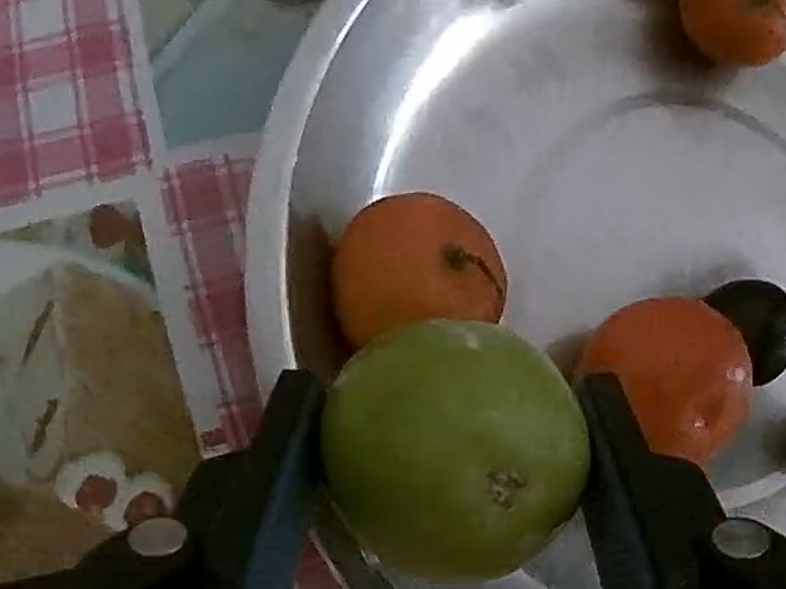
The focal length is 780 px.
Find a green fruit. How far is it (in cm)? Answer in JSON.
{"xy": [449, 429], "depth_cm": 9.6}
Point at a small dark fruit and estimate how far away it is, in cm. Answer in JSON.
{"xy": [757, 309], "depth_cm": 17.5}
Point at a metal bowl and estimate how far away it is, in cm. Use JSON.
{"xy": [505, 64], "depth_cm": 20.3}
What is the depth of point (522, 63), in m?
0.20
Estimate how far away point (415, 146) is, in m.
0.19
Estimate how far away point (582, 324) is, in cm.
18.6
